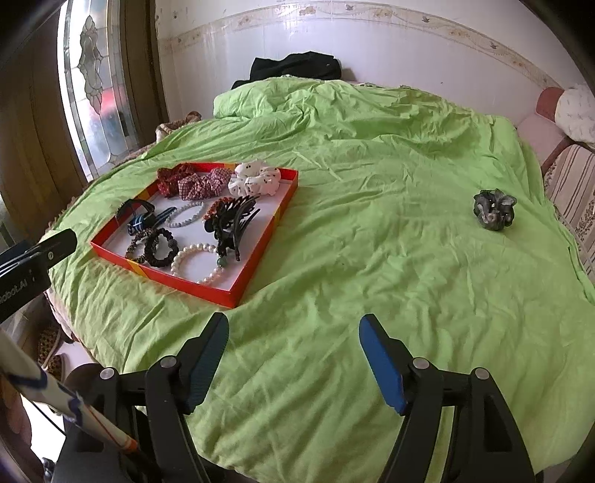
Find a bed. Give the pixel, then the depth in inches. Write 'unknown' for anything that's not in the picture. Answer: <372, 242>, 11.4 inches
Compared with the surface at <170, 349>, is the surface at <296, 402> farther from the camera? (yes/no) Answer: no
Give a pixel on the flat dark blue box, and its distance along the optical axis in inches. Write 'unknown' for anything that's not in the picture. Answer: unknown
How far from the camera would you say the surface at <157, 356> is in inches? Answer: 6.9
